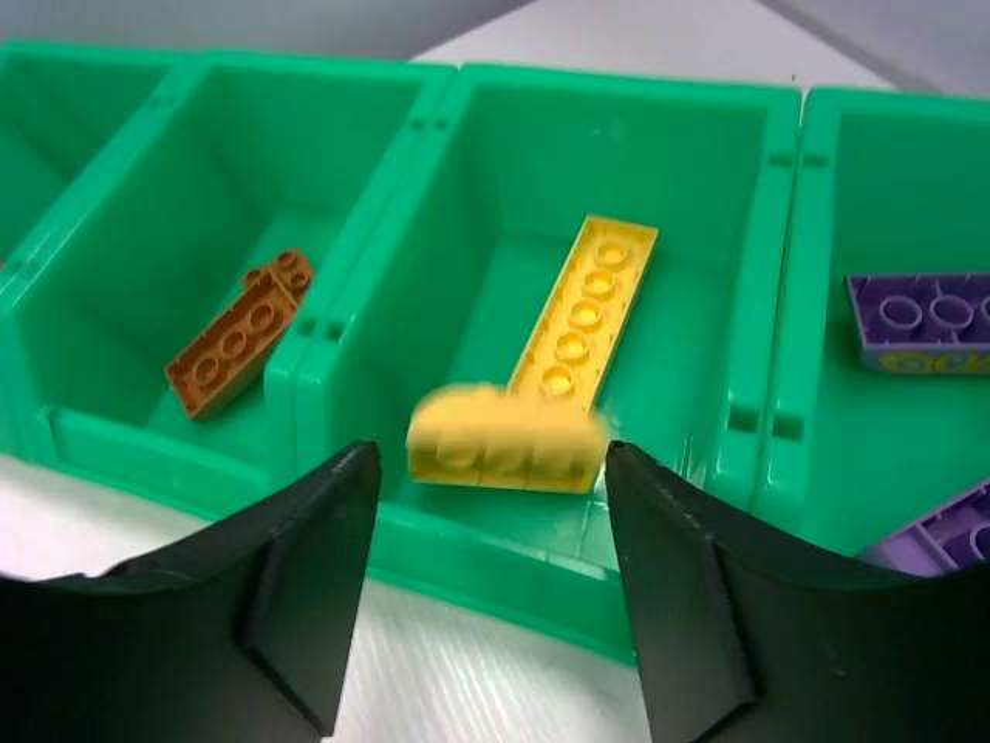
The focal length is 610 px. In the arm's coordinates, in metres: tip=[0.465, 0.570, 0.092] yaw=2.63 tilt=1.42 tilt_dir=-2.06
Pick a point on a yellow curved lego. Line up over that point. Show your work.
Yellow curved lego: at (486, 437)
Where the gripper would land: (516, 538)
Gap right in the image ≈ -0.005 m
Gap up in the image ≈ 0.020 m
Image right, in the arm's axes = (cos(yaw), sin(yaw)) = (cos(2.63), sin(2.63)) = (-0.872, 0.490)
Image up, in the arm's axes = (-sin(yaw), cos(yaw)) = (-0.490, -0.872)
Move = gap right · image right + gap up · image up = -0.005 · (-0.872, 0.490) + 0.020 · (-0.490, -0.872) = (-0.005, -0.020) m
Target = tip + move = (0.465, 0.570) + (-0.005, -0.020) = (0.460, 0.550) m
Length of the move = √((-0.005)² + (-0.020)²) = 0.021 m
Lined up before moving (within 0.02 m)? 0.021 ≥ 0.02, so no
